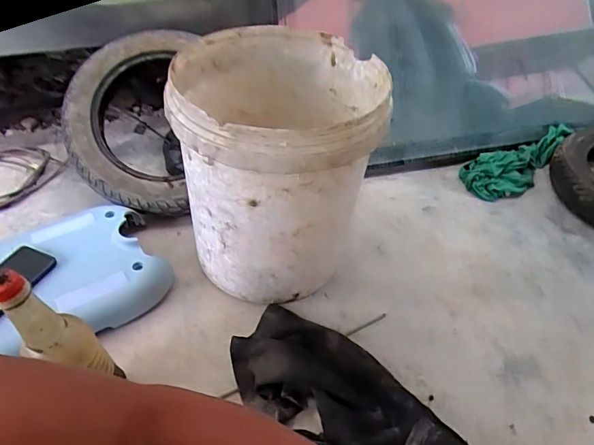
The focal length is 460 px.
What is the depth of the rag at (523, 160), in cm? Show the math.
Edges: (458, 176), (573, 131)
True size: about 28.6 cm
Apparent size = sqrt((573 - 458)^2 + (176 - 131)^2) = 123 px
Depth = focal length * true size / apparent size = 460 * 28.6 / 123 = 107.0 cm
